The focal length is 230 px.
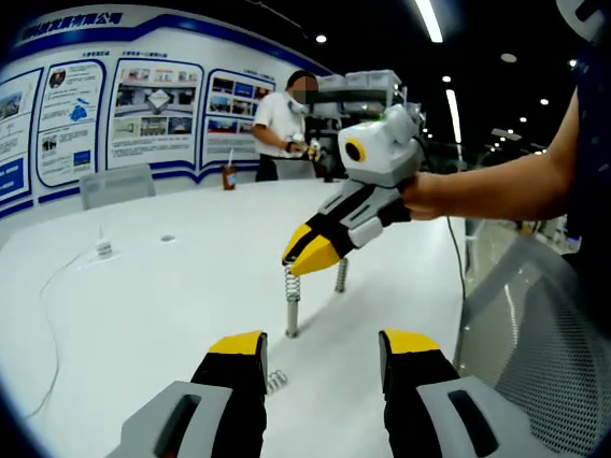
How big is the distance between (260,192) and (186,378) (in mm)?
972

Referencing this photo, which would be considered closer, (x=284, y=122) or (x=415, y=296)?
(x=415, y=296)

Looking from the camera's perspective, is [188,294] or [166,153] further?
[166,153]

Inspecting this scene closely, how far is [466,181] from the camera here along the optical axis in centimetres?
22.5

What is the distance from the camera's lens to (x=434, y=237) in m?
0.656

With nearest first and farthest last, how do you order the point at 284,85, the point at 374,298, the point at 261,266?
the point at 374,298, the point at 261,266, the point at 284,85

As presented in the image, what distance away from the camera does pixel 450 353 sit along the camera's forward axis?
217mm

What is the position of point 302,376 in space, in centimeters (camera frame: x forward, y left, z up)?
(20.0, 0.5, -15.3)

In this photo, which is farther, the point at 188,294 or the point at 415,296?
the point at 415,296

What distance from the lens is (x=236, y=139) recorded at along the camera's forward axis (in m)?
2.425

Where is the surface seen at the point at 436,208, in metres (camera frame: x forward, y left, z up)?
(0.237, -0.154, 0.025)

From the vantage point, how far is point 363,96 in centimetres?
237.0

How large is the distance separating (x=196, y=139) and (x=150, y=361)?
2.359 m

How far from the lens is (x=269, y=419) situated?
0.487 feet

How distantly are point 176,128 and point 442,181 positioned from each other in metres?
2.345

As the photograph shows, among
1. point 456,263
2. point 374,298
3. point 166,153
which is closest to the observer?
point 374,298

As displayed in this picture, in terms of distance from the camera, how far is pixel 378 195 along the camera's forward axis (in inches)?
8.64

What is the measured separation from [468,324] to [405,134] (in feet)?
1.037

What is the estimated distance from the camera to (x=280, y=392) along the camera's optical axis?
179mm

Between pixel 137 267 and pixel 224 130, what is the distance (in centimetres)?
231.7

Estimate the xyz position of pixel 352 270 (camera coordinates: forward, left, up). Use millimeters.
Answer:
(429, -90, -80)

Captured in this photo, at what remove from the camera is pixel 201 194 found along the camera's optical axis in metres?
0.996

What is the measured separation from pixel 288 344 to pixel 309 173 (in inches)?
67.55
